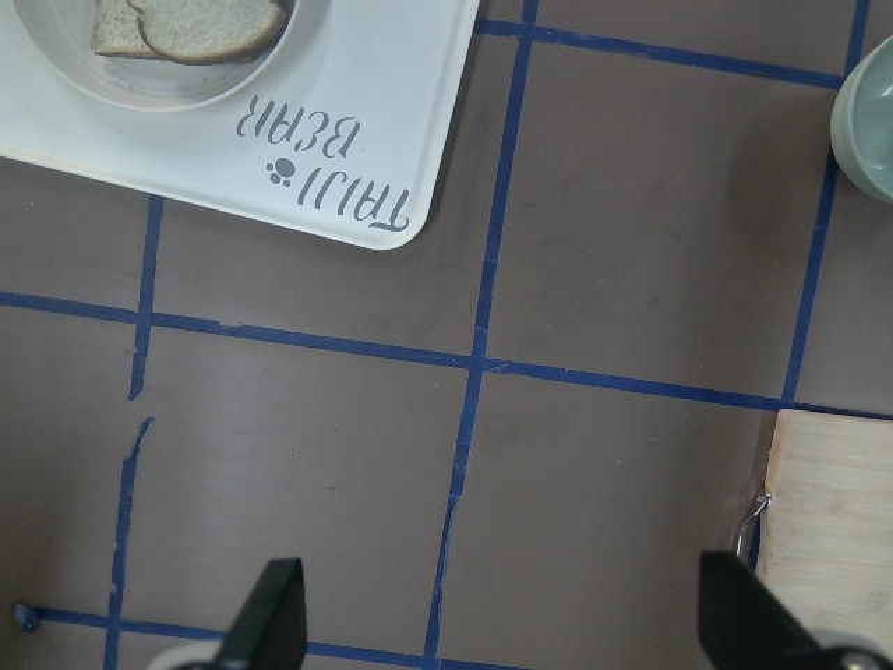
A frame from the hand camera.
whats the distance gripper tips -> the plate at (141, 84)
A rough figure will do. Write numbers in words.
forty-four centimetres

